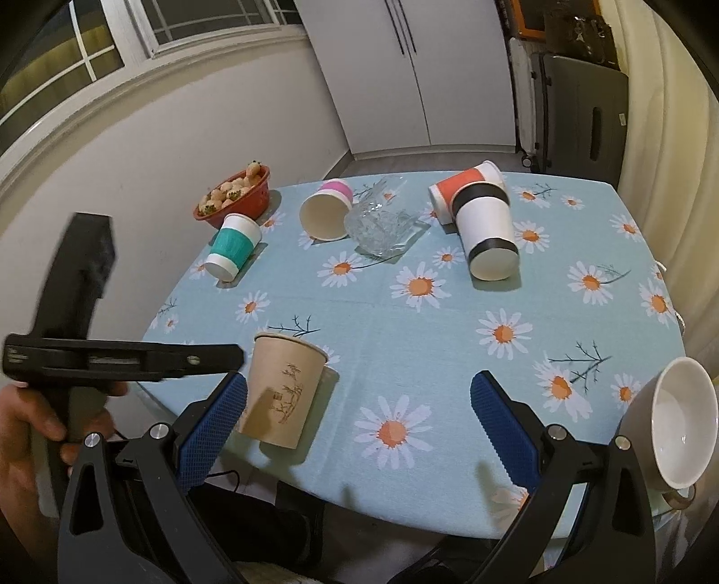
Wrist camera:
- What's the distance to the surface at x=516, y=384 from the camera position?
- 19.7 cm
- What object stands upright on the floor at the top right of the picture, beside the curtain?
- A dark suitcase
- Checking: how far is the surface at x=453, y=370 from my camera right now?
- 22.5 cm
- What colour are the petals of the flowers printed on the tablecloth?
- The petals are white.
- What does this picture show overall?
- A gripper's view of a table with a floral cloth, holding several cups, a clear crumpled plastic item and a bowl of small round items, with a cabinet and a suitcase behind it.
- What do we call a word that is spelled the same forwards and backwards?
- It is called a palindrome.
